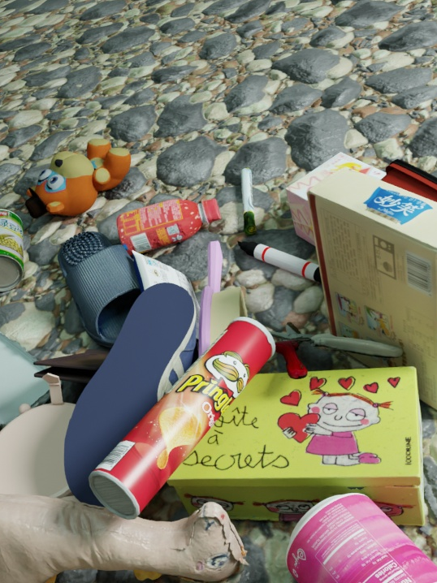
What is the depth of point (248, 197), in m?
1.030
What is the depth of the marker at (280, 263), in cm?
92.4
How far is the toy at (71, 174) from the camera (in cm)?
115.2
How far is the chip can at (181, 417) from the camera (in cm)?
65.0
